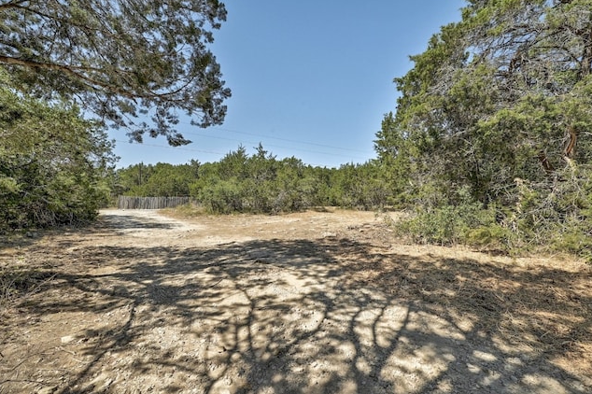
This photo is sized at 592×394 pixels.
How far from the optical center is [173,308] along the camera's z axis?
2624mm

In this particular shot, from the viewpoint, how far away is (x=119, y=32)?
293 cm

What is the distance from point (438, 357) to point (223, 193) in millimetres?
13867

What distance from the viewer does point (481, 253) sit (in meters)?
4.37

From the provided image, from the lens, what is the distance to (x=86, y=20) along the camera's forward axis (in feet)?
9.12

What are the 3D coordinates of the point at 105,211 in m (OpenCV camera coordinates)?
(-13.64, 1.03, 18.44)

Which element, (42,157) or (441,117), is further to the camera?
(441,117)

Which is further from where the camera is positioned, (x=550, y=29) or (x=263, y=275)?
(x=550, y=29)

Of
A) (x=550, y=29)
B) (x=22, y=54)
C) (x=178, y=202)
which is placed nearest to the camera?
(x=22, y=54)

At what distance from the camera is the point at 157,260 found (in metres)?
4.58

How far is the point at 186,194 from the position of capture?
105 feet

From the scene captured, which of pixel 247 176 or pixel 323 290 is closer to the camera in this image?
pixel 323 290

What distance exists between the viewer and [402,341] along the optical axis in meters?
2.00

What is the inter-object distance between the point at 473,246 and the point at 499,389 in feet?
12.7

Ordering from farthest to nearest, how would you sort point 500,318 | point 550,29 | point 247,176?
1. point 247,176
2. point 550,29
3. point 500,318

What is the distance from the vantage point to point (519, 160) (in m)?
4.85

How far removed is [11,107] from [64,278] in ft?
7.33

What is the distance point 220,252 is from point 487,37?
6.86 metres

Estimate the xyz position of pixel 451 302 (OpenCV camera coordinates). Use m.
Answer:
(1.58, 1.08, 2.64)

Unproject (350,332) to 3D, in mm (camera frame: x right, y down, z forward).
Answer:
(446, 1115, 2128)

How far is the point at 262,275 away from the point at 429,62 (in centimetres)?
619

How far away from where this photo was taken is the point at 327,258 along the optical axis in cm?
447

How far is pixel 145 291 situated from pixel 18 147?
242cm
